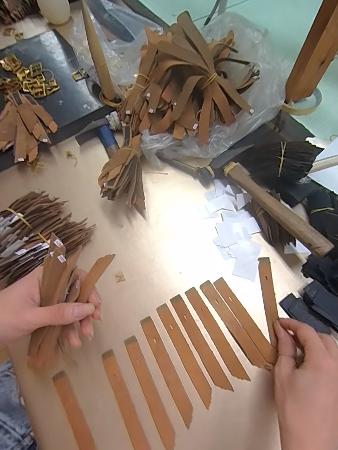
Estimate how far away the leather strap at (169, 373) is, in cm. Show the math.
Opposite edges: (144, 318), (191, 421)
Physical size ≈ 14.1 cm
Apparent size = √((191 − 144)² + (421 − 318)²) = 113 px
Focal length ≈ 240 px
Distance from the camera = focal length × physical size / apparent size = 240 × 14.1 / 113 = 29.9 cm
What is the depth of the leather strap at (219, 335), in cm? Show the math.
Opposite edges: (189, 289), (242, 379)
Physical size ≈ 13.7 cm
Apparent size = √((242 − 189)² + (379 − 289)²) = 104 px
Distance from the camera = focal length × physical size / apparent size = 240 × 13.7 / 104 = 31.6 cm
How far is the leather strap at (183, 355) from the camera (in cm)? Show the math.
Opposite edges: (160, 306), (210, 403)
Physical size ≈ 14.0 cm
Apparent size = √((210 − 160)² + (403 − 306)²) = 109 px
Distance from the camera = focal length × physical size / apparent size = 240 × 14.0 / 109 = 30.8 cm
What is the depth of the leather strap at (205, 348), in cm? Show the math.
Opposite edges: (173, 297), (225, 389)
Physical size ≈ 13.7 cm
Apparent size = √((225 − 173)² + (389 − 297)²) = 106 px
Distance from the camera = focal length × physical size / apparent size = 240 × 13.7 / 106 = 31.0 cm
